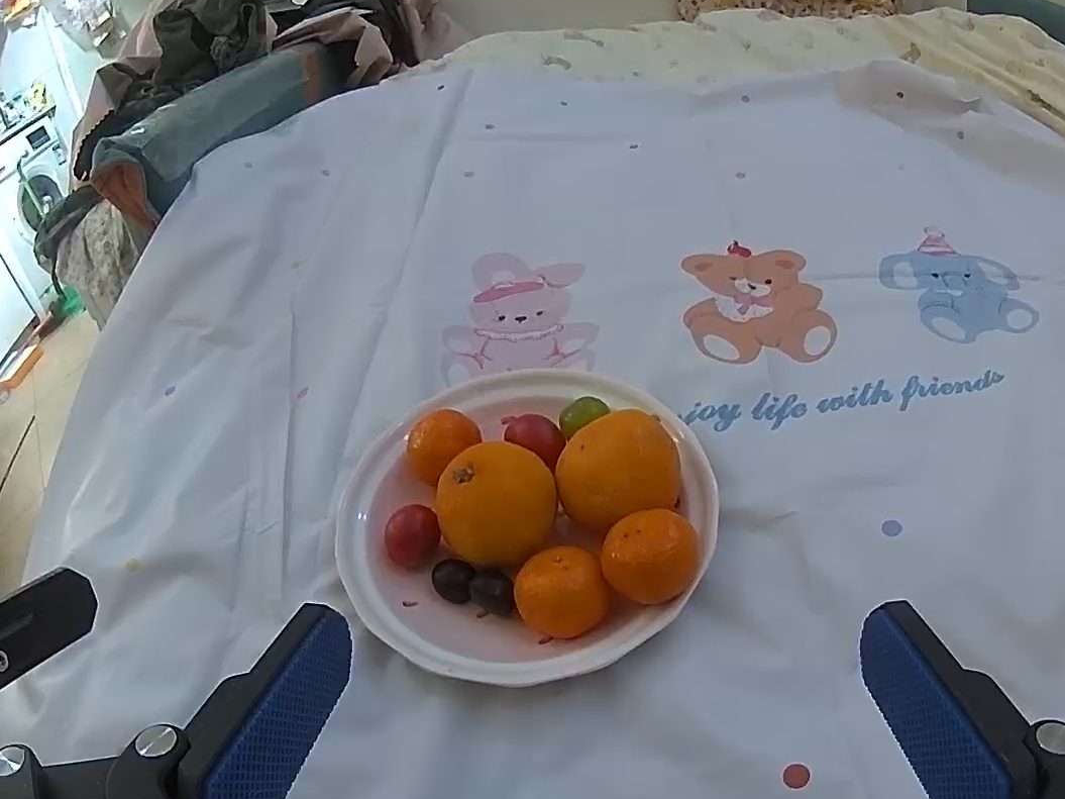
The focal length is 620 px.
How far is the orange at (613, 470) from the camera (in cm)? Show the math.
Physical size ≈ 6.1 cm
Endpoints: (558, 490), (677, 447)
Size in the image = √((677 − 558)² + (490 − 447)²) = 127 px
Depth = focal length × physical size ÷ size in the image = 620 × 6.1 ÷ 127 = 29.8 cm
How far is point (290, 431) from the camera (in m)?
0.373
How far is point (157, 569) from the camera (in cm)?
28.9
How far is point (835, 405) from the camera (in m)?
0.350
